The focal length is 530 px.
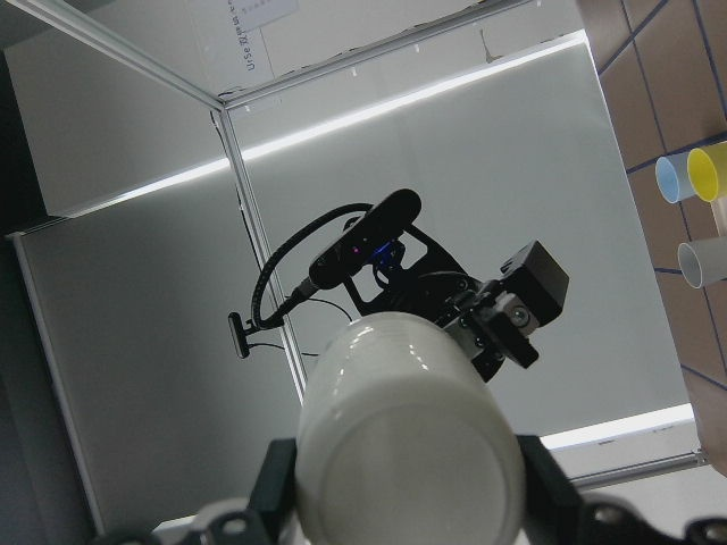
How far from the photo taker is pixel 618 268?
2.358 m

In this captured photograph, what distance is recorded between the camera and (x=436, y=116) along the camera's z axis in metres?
2.459

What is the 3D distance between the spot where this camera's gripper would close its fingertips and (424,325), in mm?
50

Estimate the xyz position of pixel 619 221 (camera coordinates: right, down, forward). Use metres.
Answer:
(1.126, -0.225, 2.345)

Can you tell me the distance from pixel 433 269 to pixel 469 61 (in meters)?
2.318

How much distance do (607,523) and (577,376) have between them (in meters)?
2.519

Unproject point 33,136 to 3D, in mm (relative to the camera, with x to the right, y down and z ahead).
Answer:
(-1779, -727, 2815)

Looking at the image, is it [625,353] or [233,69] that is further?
[233,69]

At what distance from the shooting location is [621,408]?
238.7 centimetres

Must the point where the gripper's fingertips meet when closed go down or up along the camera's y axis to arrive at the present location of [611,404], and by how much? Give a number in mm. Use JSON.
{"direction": "down", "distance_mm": 543}

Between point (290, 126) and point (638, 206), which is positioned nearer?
point (638, 206)

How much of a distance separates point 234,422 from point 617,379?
73.55 inches

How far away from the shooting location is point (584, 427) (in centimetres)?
240.6

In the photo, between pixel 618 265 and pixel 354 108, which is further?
pixel 354 108

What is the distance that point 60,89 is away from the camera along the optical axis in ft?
9.064

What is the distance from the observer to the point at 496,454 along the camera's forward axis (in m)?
0.137

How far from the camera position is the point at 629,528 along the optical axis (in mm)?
106

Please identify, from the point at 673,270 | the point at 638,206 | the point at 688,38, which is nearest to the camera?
the point at 688,38

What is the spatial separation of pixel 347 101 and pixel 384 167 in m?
0.364

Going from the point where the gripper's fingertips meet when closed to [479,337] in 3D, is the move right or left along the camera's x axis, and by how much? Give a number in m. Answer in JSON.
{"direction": "right", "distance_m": 0.037}

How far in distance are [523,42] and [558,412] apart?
1683 millimetres

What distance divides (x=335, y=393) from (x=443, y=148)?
2.428 m

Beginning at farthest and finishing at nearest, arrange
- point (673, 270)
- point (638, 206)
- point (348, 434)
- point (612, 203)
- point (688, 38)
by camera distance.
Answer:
point (612, 203) > point (638, 206) > point (673, 270) > point (688, 38) > point (348, 434)

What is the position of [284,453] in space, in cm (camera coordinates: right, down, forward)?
(-2.3, 5.1, 14.8)

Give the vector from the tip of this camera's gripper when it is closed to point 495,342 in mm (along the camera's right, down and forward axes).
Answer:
(44, -28, 67)

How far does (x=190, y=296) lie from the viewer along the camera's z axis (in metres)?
2.725

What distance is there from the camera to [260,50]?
255.3cm
